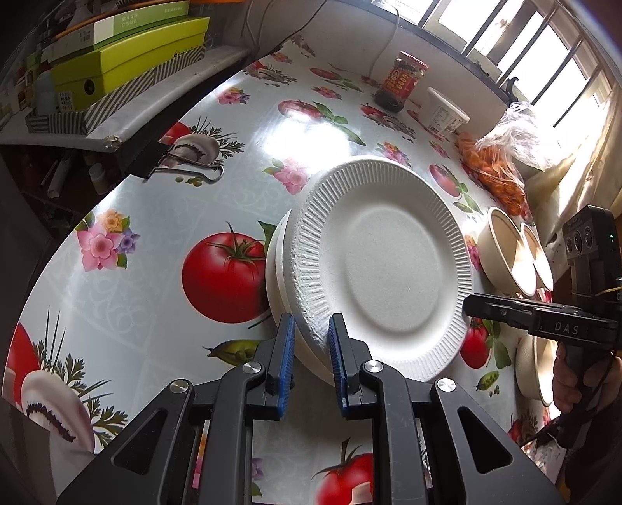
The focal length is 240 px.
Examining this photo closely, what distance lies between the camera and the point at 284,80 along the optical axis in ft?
1.086

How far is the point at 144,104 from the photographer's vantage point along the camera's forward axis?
217 mm

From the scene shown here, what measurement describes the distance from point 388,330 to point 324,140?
9.05 inches

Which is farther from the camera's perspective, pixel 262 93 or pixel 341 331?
pixel 262 93

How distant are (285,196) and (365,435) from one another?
0.204m

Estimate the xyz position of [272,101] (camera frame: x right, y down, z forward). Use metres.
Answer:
(-0.052, -0.224, 0.279)

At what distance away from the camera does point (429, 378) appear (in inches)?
5.43

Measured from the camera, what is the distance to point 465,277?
0.606 ft

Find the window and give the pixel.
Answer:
(544, 51)

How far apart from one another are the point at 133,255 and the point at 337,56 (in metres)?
0.638

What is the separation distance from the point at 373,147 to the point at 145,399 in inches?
14.25

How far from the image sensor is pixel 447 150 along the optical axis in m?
0.419

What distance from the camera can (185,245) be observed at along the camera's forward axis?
15.7 cm

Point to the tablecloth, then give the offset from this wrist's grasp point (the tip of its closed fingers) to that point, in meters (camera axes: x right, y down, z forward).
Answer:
(296, 136), offset (-0.015, -0.180, 0.122)

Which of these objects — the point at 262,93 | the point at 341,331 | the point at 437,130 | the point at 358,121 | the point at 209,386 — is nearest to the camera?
the point at 209,386

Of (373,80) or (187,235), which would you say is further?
(373,80)

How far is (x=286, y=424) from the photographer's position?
0.408 feet

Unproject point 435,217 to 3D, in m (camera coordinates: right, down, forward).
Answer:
(0.114, -0.039, 0.192)

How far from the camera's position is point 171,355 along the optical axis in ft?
0.399
